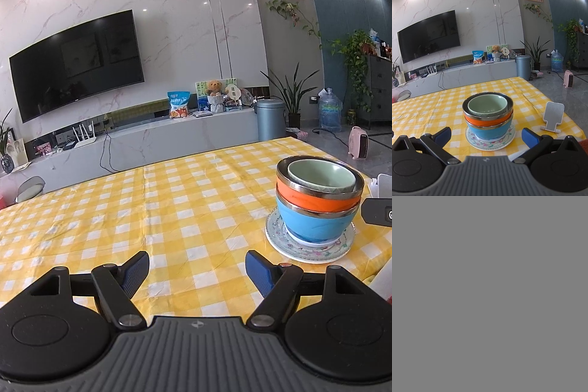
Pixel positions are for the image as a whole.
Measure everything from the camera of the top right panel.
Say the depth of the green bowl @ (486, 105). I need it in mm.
295
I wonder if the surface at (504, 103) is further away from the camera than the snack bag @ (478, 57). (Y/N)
N
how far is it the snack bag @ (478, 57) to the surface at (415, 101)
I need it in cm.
153.5
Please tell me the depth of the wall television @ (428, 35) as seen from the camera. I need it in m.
1.568
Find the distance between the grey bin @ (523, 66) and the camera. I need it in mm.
1675
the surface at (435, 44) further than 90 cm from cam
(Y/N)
Y
